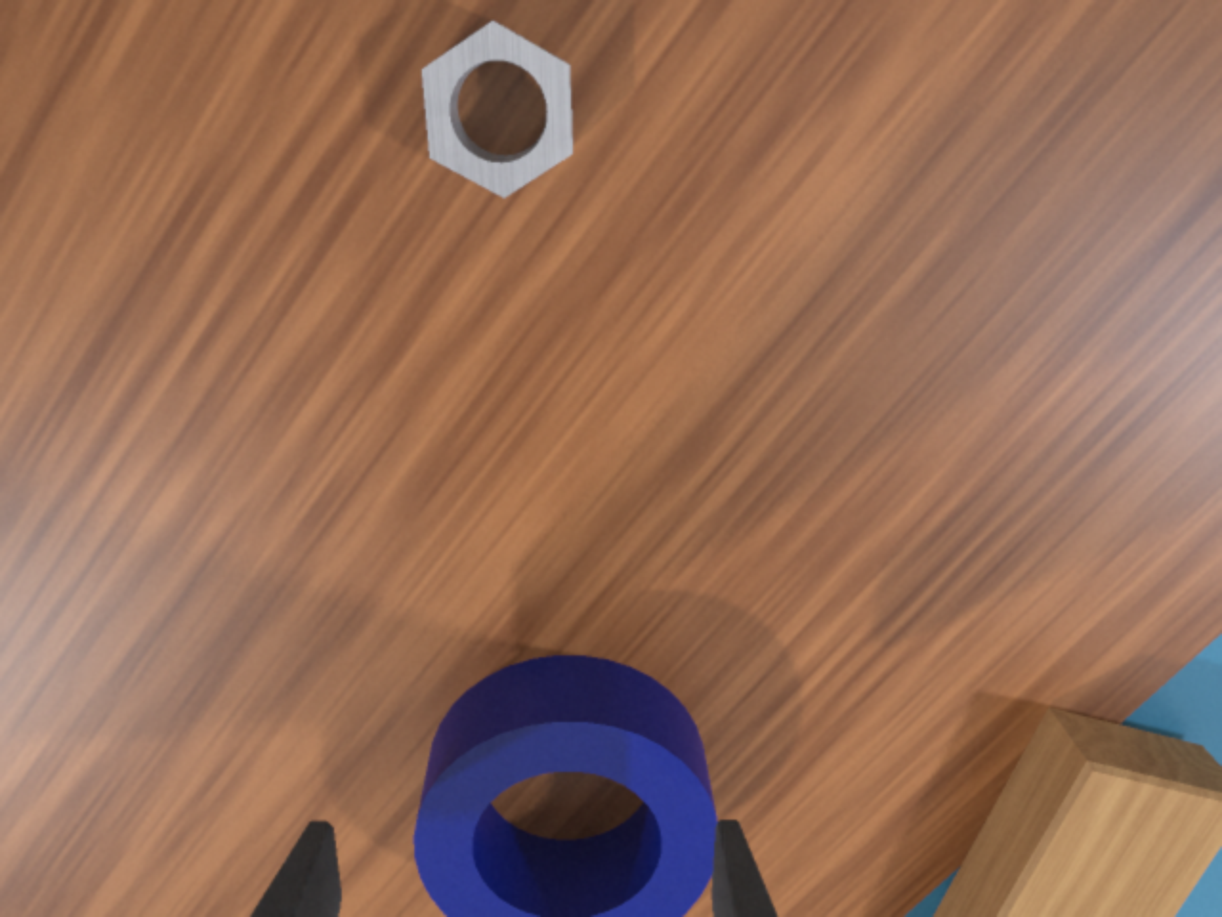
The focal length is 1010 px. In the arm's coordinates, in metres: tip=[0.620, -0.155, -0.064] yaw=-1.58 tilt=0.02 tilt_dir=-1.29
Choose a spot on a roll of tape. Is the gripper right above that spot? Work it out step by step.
Roll of tape: pixel (566, 734)
Going straight down, the gripper lands at: (533, 720)
Offset right in the image ≈ 0.006 m
Offset up in the image ≈ 0.012 m
Image right, in the arm's axes = (cos(yaw), sin(yaw)) = (cos(-1.58), sin(-1.58)) = (-0.009, -1.000)
Image up, in the arm's axes = (-sin(yaw), cos(yaw)) = (1.000, -0.009)
Move = offset right * image right + offset up * image up = 0.006 * (-0.009, -1.000) + 0.012 * (1.000, -0.009) = (0.012, -0.006) m
Target = tip + move = (0.620, -0.155) + (0.012, -0.006) = (0.632, -0.161) m
Length of the move = sqrt(0.012^2 + (-0.006)^2) = 0.013 m
Lined up (within 0.02 m)? 0.013 < 0.02, so yes
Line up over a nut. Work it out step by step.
Nut: pixel (449, 125)
Going straight down, the gripper lands at: (533, 720)
Offset right in the image ≈ -0.009 m
Offset up in the image ≈ 0.104 m
Image right, in the arm's axes = (cos(yaw), sin(yaw)) = (cos(-1.58), sin(-1.58)) = (-0.009, -1.000)
Image up, in the arm's axes = (-sin(yaw), cos(yaw)) = (1.000, -0.009)
Move = offset right * image right + offset up * image up = -0.009 * (-0.009, -1.000) + 0.104 * (1.000, -0.009) = (0.104, 0.008) m
Target = tip + move = (0.620, -0.155) + (0.104, 0.008) = (0.724, -0.147) m
Length of the move = sqrt(0.104^2 + 0.008^2) = 0.104 m
Already lined up (within 0.02 m)? 0.104 >= 0.02, so no
